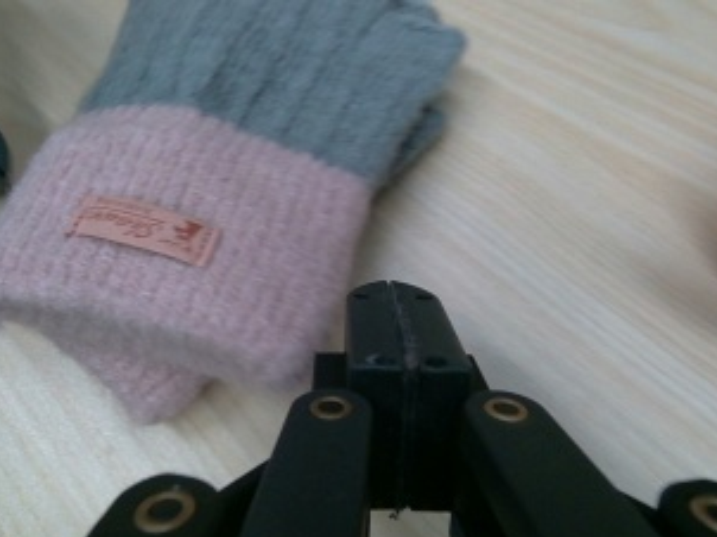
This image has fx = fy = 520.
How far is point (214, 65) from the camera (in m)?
0.14
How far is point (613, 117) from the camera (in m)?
0.15
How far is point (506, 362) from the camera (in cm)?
12.9
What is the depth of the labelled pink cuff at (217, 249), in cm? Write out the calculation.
True span: about 8.1 cm
Edge pixels: (13, 191), (344, 286)
Apparent span = sqrt((344 - 13)^2 + (286 - 191)^2) = 344 px
Distance = focal length * true span / apparent span = 520 * 8.1 / 344 = 12.2 cm
